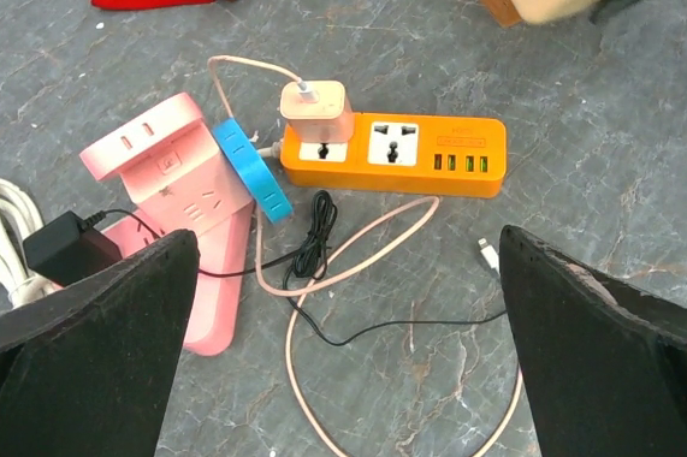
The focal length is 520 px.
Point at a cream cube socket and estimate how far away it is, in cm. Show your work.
Position in the image: (318, 118)
Endpoints: (280, 111), (351, 111)
Apparent size = 351 − 280 = 71 px
True size ≈ 4.6 cm
Distance from the camera = focal length × true size / apparent size = 520 × 4.6 / 71 = 33.7 cm
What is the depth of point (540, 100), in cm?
40.6
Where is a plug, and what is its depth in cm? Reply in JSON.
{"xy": [66, 250], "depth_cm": 30.5}
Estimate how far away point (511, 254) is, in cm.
13.7
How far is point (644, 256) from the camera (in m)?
0.350
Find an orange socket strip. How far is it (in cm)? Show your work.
Position in the image: (410, 154)
Endpoints: (282, 145), (505, 159)
Apparent size = √((505 − 282)² + (159 − 145)²) = 223 px
True size ≈ 15.7 cm
Distance from the camera = focal length × true size / apparent size = 520 × 15.7 / 223 = 36.6 cm
